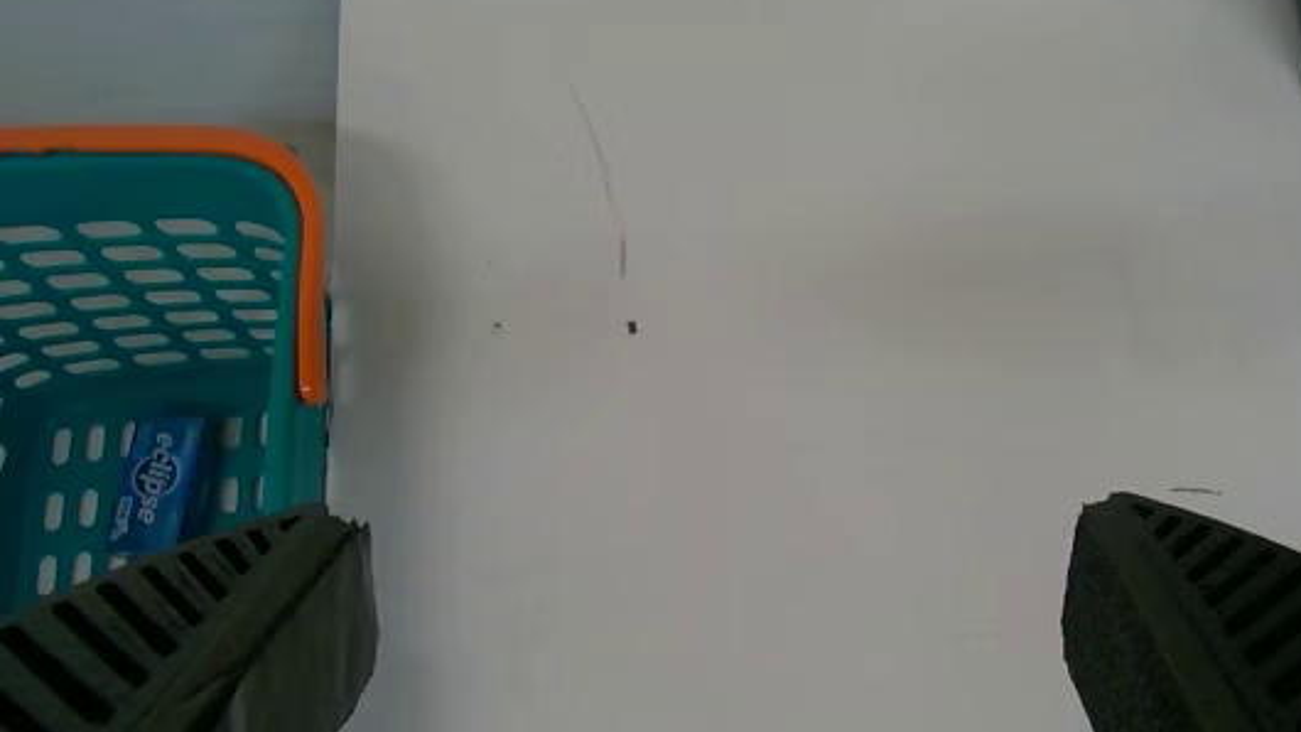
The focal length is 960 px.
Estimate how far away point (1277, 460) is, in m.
0.426
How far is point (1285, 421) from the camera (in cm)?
43.3
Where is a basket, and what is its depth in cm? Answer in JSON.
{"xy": [160, 249], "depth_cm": 43.3}
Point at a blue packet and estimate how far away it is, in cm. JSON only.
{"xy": [160, 475], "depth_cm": 49.8}
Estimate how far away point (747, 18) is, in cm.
47.5
